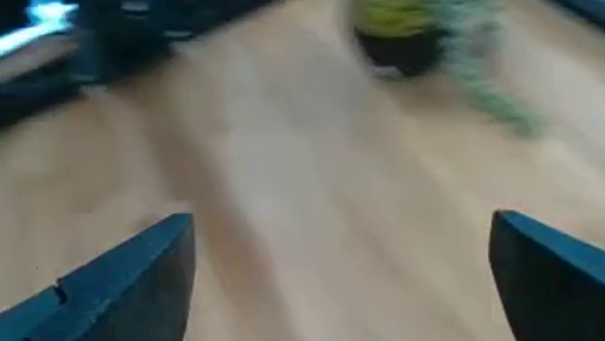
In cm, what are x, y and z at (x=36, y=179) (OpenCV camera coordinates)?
(-24.6, 0.8, 51.2)

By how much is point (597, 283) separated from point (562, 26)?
45.3 centimetres

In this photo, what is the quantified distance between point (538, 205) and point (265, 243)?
0.612 ft

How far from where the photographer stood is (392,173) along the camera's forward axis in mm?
414

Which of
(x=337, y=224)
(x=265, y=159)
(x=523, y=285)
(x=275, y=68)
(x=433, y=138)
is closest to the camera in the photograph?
(x=523, y=285)

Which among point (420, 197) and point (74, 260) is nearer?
point (420, 197)

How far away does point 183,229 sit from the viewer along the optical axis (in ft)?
0.313

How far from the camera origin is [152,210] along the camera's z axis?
45.1 cm

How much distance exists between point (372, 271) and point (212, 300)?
11.0 cm

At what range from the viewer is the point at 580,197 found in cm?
36.3

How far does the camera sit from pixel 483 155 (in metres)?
0.404

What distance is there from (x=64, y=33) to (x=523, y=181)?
49.4cm

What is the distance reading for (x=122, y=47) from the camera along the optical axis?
0.590 meters

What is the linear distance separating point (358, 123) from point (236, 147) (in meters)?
0.105

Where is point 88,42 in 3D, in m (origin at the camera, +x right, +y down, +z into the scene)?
(-0.224, -0.134, 0.571)

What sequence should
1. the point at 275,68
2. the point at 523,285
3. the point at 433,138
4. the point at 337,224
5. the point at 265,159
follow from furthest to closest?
the point at 275,68 → the point at 265,159 → the point at 433,138 → the point at 337,224 → the point at 523,285

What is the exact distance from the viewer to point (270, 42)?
0.561m

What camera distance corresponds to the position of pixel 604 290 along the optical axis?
0.075 meters

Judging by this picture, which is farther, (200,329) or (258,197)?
(258,197)

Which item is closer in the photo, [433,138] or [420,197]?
[420,197]

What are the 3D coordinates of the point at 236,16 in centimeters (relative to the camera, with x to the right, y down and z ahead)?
(-7.4, -17.1, 60.9)

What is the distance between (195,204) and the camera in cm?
44.4

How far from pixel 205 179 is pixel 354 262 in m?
0.152
